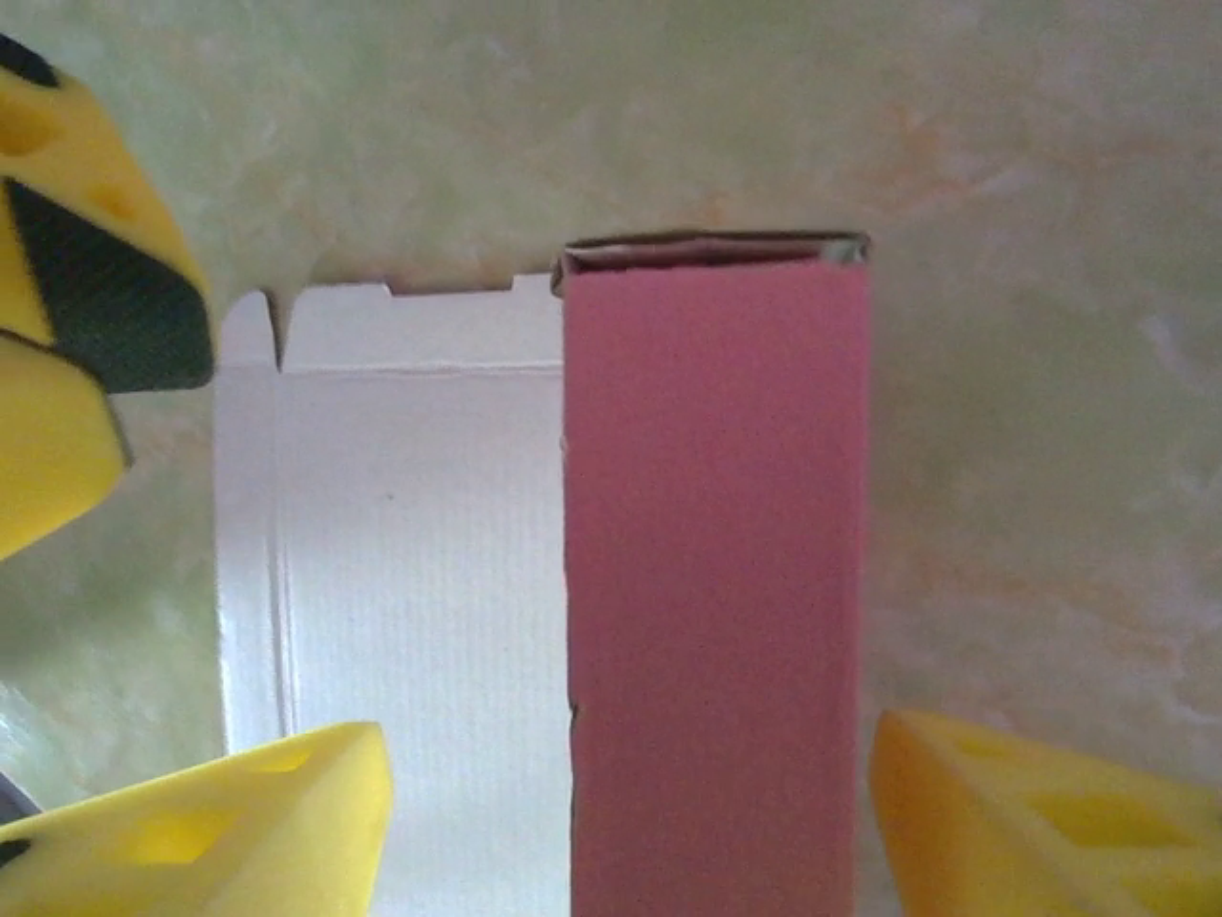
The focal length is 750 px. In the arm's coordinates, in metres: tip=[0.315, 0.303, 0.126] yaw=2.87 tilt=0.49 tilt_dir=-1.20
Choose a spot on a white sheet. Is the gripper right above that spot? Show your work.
White sheet: at (411, 574)
Spot straight below the gripper: (630, 751)
Gap right in the picture: about -0.104 m
Gap up in the picture: about -0.003 m
Picture right, in the arm's axes = (cos(yaw), sin(yaw)) = (cos(2.87), sin(2.87)) = (-0.963, 0.268)
Picture up, in the arm's axes = (-sin(yaw), cos(yaw)) = (-0.268, -0.963)
Move = gap right * picture right + gap up * picture up = -0.104 * (-0.963, 0.268) + (-0.003) * (-0.268, -0.963) = (0.101, -0.025) m
Goal = tip + move = (0.315, 0.303) + (0.101, -0.025) = (0.416, 0.278) m
Length of the move = sqrt(0.101^2 + (-0.025)^2) = 0.104 m
Lined up (within 0.02 m)? 0.104 >= 0.02, so no
